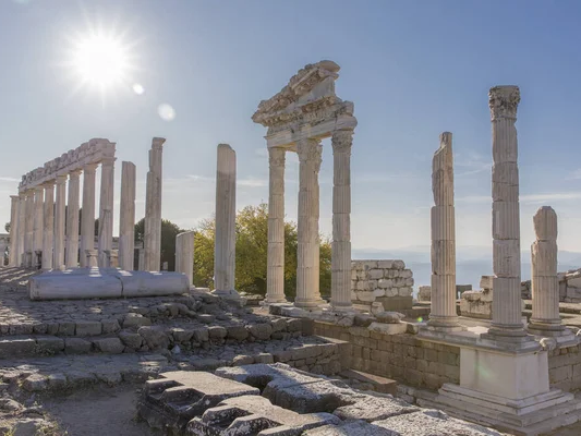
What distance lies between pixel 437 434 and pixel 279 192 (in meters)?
14.7

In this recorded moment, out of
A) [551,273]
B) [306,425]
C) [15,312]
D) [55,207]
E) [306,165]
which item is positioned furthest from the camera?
[55,207]

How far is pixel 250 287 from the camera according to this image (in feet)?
104

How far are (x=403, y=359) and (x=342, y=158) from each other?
20.1 ft

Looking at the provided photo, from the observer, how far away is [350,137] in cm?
1646

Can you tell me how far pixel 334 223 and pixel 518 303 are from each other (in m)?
6.22

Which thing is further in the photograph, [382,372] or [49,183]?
[49,183]

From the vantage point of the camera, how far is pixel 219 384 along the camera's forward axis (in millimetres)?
6017

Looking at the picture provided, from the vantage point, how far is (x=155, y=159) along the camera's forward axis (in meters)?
21.7

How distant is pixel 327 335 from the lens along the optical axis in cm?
1548

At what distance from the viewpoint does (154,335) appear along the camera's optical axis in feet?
32.4

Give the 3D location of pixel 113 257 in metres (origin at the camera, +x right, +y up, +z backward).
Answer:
(-8.88, -2.00, -27.67)

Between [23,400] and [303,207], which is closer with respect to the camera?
[23,400]

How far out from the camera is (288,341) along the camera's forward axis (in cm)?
1178

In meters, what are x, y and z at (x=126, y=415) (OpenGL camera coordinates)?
(-1.88, -2.28, -6.33)

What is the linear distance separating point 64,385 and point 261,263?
22975mm

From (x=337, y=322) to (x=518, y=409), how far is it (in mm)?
5614

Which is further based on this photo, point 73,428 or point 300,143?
point 300,143

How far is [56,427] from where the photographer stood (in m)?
5.64

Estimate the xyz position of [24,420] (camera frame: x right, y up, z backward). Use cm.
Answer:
(-276, -210, -573)

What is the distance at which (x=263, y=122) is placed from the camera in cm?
1949

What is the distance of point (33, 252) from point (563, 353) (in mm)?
28877

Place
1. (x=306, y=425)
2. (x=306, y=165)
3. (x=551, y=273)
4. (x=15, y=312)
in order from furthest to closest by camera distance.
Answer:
(x=306, y=165), (x=551, y=273), (x=15, y=312), (x=306, y=425)
